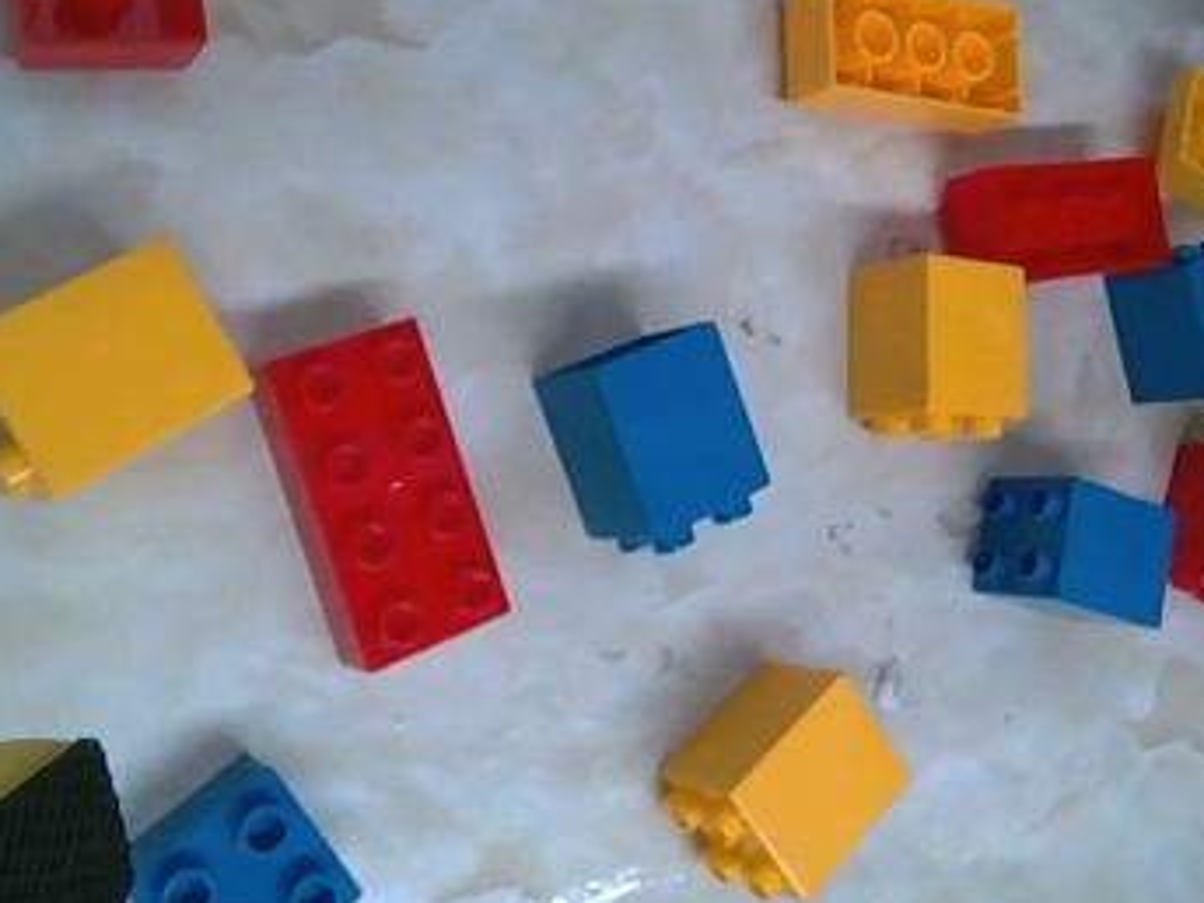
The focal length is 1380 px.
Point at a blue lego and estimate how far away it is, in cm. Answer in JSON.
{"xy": [239, 883], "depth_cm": 24.6}
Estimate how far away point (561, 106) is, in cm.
32.1
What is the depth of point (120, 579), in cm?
26.0
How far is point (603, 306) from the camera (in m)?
0.321
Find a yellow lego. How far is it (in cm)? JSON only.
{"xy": [113, 358], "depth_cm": 23.5}
